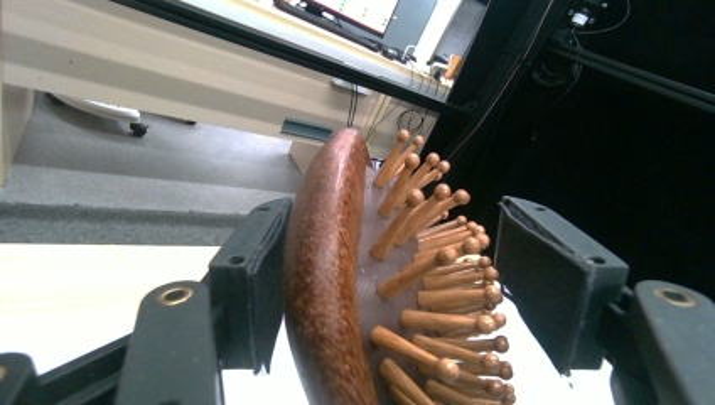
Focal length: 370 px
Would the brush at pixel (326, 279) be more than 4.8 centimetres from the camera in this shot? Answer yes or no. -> Yes
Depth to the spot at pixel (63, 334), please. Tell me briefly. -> About 22 centimetres from the camera.
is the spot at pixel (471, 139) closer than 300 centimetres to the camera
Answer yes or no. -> Yes
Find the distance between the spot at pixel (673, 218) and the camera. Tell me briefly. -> Looks like 101 centimetres.
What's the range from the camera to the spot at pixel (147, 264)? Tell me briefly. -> Close to 30 centimetres.
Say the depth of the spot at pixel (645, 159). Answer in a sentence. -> It's about 107 centimetres away.
